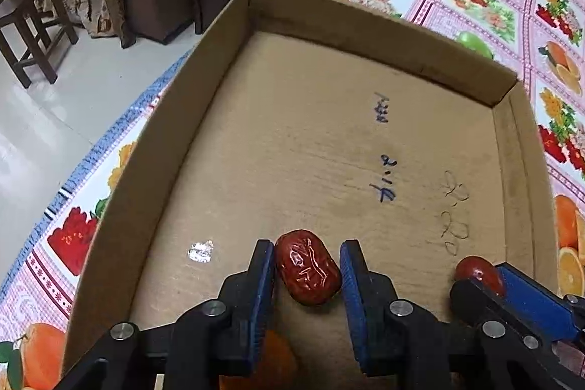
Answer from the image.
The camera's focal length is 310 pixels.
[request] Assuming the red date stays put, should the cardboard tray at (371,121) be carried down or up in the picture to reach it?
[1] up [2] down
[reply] 2
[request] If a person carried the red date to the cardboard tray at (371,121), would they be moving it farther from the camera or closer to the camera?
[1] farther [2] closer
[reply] 1
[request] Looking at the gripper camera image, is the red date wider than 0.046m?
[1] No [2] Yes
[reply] 1
